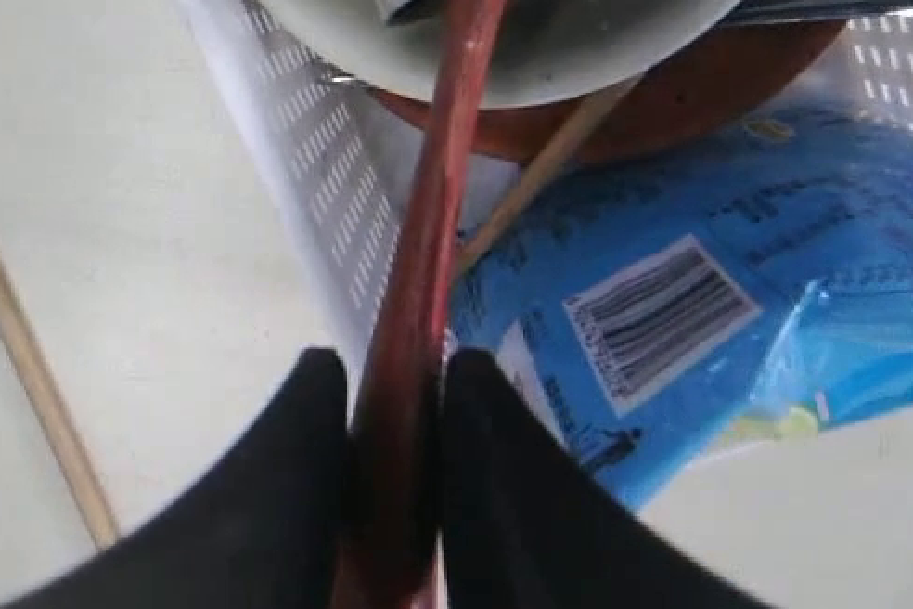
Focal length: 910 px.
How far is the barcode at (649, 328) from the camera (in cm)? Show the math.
True span ~ 2.7 cm
Edge pixels: (589, 361), (734, 282)
Span in pixels = sqrt((734 - 589)**2 + (361 - 282)**2) = 165 px
Depth = focal length * true span / span in pixels = 910 * 2.7 / 165 = 14.9 cm
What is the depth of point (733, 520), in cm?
27.9
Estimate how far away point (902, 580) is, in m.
0.28
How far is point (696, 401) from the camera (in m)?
0.14
